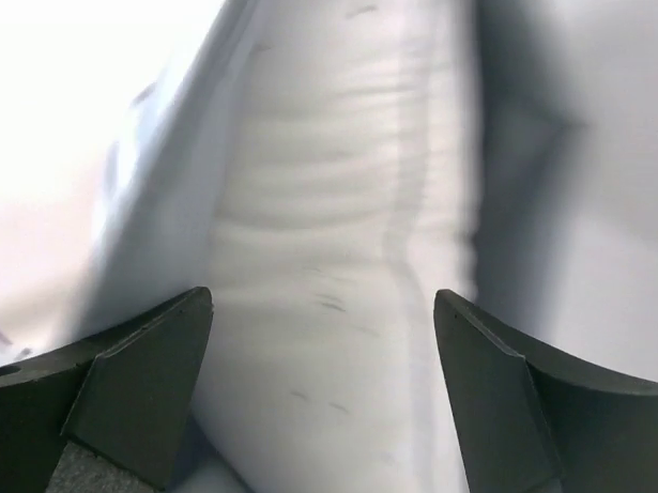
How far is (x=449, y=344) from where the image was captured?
0.127m

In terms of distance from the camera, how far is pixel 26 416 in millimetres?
63

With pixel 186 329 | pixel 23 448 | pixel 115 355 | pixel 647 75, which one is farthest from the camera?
pixel 647 75

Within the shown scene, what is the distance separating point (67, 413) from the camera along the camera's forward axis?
0.072 metres

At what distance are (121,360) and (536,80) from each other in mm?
246

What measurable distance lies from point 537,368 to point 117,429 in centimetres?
8.5

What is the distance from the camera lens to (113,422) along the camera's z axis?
8.6cm

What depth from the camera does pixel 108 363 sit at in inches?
3.32

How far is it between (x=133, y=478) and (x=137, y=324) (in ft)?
0.114

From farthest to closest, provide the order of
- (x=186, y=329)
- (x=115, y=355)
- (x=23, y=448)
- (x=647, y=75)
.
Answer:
(x=647, y=75) → (x=186, y=329) → (x=115, y=355) → (x=23, y=448)

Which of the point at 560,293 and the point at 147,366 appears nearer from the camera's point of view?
the point at 147,366

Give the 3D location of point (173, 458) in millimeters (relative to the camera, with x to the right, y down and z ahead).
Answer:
(-43, 59, 118)

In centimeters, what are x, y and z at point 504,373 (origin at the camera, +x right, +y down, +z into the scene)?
(3.6, 2.6, 8.6)

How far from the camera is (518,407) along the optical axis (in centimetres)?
7.9

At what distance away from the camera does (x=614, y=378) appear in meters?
0.073

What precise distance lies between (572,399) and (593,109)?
0.199 meters

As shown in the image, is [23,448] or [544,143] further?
[544,143]

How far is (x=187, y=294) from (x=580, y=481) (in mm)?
112

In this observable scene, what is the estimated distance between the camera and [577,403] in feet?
0.196

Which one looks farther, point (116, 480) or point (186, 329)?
point (186, 329)

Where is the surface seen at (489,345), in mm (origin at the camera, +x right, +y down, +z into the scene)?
(36, 23, 94)

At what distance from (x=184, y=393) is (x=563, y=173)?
21.2 centimetres

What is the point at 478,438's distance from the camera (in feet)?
0.334
